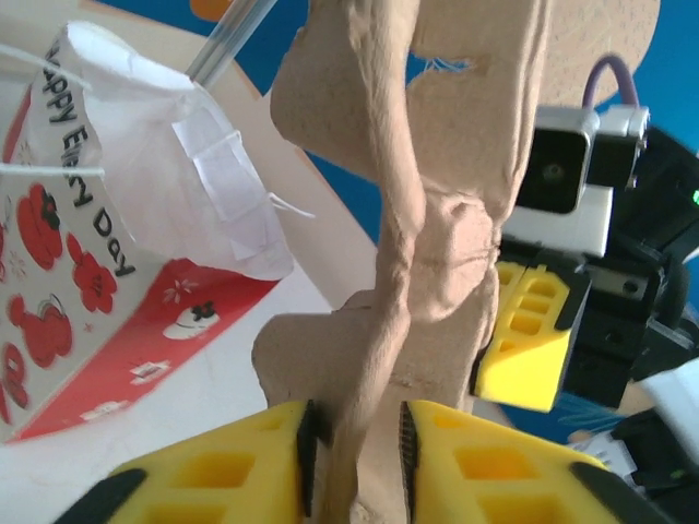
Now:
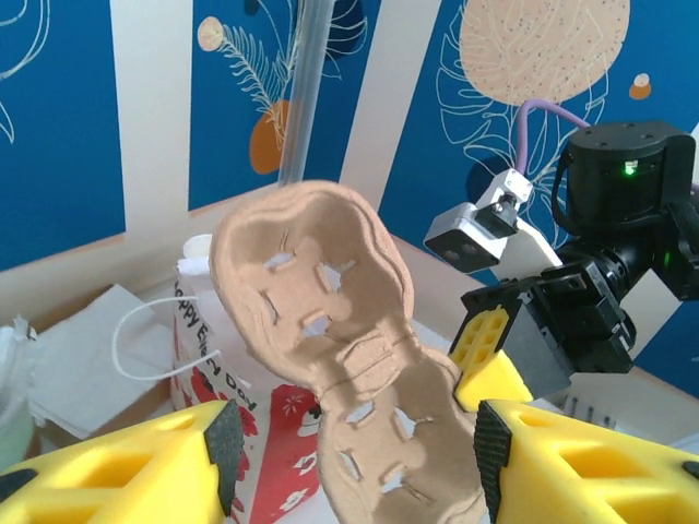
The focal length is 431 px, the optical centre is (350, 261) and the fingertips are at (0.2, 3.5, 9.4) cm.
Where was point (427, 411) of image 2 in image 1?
[413, 368]
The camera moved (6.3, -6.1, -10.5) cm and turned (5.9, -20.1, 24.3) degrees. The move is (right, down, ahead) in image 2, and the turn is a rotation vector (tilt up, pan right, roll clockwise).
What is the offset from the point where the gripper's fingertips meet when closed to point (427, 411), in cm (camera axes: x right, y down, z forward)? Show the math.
In image 1: (413, 368)
Lens distortion: small
With the camera's turn undone = (413, 368) rotated by (-5.9, 20.1, -24.3) degrees = (642, 357)
Parallax in x = 642 − 427 = 215 px
Pixels from centre = 642 − 350 = 292 px
Depth = (focal length × move right − pixels from centre × move ahead) ÷ parallax = (431 × 6.3 − 292 × (-10.5)) ÷ 215 = (2715.3 − (-3066)) ÷ 215 = 5781.3 ÷ 215 = 26.9 cm
Right of the camera = (x − centre x) × depth ÷ focal length = (427 − 350) × 26.9 ÷ 431 = 4.8 cm
Down from the camera = (y − centre y) × depth ÷ focal length = (411 − 261) × 26.9 ÷ 431 = 9.4 cm
Offset = (right, down, depth) − fingertips = (4.8, 9.4, 26.9) − (0.2, 3.5, 9.4) = (4.6, 5.9, 17.5) cm
Is that point where the fingertips would close? no
